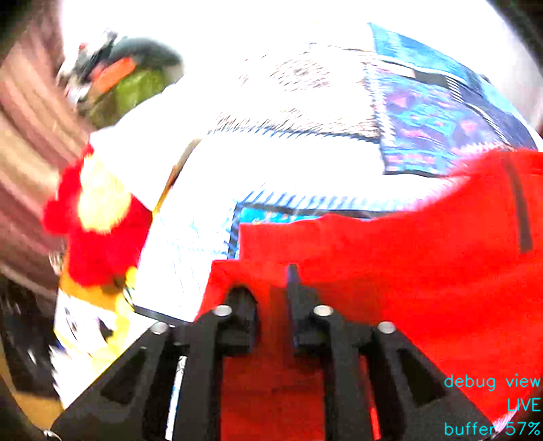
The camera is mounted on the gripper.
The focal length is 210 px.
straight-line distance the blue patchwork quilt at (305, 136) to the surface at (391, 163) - 10.4 centimeters
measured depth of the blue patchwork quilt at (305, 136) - 23.2 centimeters
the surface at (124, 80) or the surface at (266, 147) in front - the surface at (266, 147)
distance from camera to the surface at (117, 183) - 23.8 centimeters
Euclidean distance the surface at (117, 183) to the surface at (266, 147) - 21.8 centimeters
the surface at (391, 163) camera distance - 18.4 centimeters
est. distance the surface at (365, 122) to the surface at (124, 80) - 121.9 centimeters
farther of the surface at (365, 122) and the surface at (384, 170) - the surface at (365, 122)
